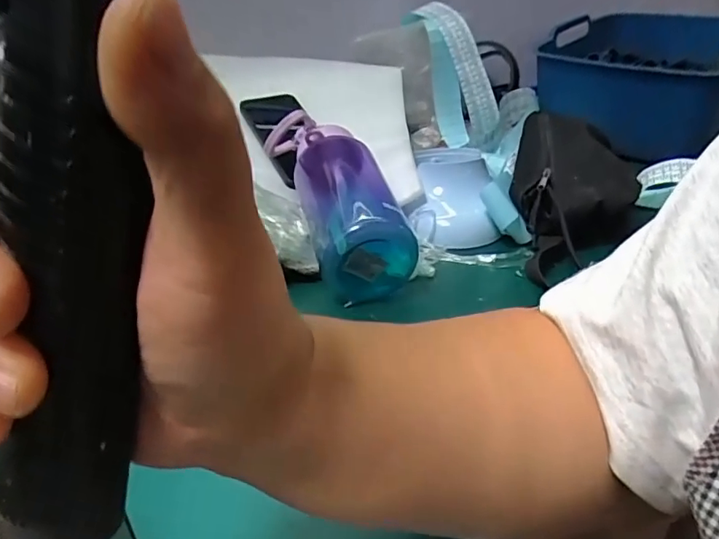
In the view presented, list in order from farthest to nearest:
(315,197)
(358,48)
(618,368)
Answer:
(358,48), (315,197), (618,368)

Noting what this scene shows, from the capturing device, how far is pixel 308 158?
555mm

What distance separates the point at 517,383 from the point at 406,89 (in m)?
0.704

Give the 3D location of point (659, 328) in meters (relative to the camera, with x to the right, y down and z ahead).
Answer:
(0.127, 0.025, 0.223)

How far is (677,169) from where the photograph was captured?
58.5 cm

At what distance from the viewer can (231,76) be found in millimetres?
679

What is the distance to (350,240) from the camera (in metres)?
0.432

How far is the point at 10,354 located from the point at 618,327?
0.222 metres

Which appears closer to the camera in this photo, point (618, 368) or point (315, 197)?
point (618, 368)

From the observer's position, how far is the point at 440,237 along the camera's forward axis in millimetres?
579

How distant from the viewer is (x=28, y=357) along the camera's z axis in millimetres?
119

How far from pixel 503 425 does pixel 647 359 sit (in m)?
0.067

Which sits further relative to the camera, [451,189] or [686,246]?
[451,189]

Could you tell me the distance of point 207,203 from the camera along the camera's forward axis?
0.373ft

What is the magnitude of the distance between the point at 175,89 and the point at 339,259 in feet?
1.109

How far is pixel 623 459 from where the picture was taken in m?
0.230

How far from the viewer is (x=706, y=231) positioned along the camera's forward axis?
0.702 ft

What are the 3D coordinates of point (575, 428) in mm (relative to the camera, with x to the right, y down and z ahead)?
(94, 69, 229)

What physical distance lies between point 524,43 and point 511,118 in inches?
11.61

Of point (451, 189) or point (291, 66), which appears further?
point (291, 66)

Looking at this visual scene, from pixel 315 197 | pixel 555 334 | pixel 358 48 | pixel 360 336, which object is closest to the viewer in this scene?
pixel 360 336

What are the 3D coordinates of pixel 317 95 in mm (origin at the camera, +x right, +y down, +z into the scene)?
(-58, -242, 725)
